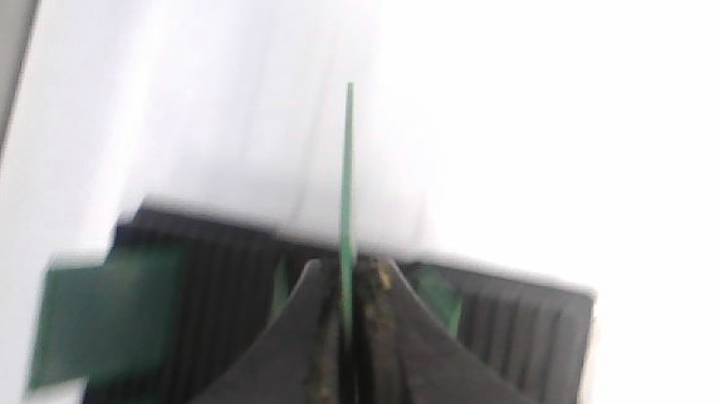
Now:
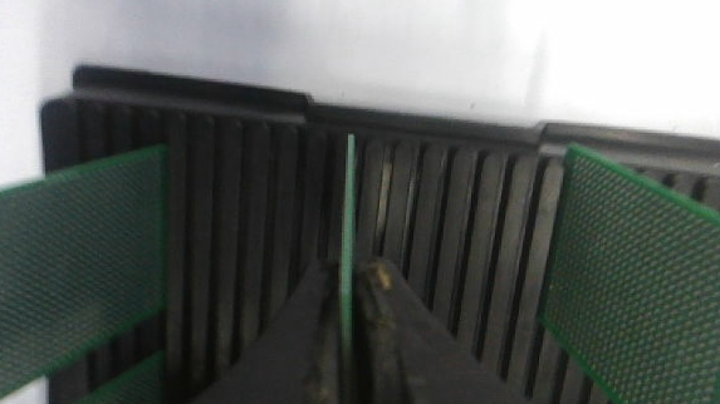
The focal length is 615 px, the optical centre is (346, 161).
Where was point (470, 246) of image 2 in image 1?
hidden
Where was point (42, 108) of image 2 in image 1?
[115, 230]
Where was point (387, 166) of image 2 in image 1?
hidden
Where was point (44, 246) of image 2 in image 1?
[100, 301]
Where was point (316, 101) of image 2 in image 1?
[276, 238]
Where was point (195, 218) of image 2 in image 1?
[191, 303]
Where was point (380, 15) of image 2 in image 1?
[323, 188]
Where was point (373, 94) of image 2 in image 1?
[316, 236]
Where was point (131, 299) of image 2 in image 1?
[143, 350]
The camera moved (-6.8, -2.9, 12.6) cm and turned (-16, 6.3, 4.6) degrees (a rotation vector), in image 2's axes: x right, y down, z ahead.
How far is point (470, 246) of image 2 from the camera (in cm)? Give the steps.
In image 1: hidden, so can't triangulate
Depth by eye ~ 20.1 cm
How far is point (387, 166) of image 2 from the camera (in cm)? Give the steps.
In image 1: hidden, so can't triangulate
Depth by eye ~ 20.2 cm
